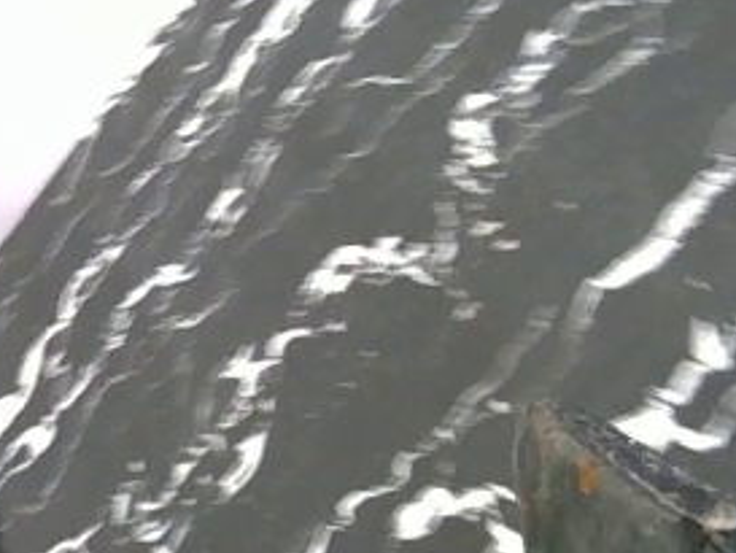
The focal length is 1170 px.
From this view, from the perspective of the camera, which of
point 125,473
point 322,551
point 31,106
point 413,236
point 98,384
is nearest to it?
point 322,551

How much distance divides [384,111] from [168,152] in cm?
14.2

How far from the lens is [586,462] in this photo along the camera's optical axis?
123mm

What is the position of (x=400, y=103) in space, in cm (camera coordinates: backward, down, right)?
(-43.3, -6.3, 1.1)

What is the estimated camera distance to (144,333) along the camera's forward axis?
489 millimetres

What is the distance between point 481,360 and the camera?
35.3 cm

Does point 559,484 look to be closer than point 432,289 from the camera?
Yes

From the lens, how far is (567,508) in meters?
0.130

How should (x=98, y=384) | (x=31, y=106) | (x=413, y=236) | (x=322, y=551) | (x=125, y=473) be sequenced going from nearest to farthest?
(x=322, y=551) < (x=413, y=236) < (x=125, y=473) < (x=98, y=384) < (x=31, y=106)

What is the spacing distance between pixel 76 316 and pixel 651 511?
0.460 metres

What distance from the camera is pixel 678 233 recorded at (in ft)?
1.064

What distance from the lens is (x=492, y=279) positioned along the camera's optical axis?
14.32 inches

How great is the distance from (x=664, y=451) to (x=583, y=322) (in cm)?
4.8

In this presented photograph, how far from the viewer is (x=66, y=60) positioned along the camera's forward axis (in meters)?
0.634

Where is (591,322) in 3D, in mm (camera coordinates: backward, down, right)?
(-331, 13, 61)

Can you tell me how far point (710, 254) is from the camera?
1.031ft

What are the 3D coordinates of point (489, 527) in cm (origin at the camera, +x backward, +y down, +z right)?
(-32.5, 6.9, 3.2)

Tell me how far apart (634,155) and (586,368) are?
0.066m

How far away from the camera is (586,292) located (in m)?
0.337

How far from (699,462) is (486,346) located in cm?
8.1

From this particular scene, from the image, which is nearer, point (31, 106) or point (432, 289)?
point (432, 289)

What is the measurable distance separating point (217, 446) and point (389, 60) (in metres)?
0.160
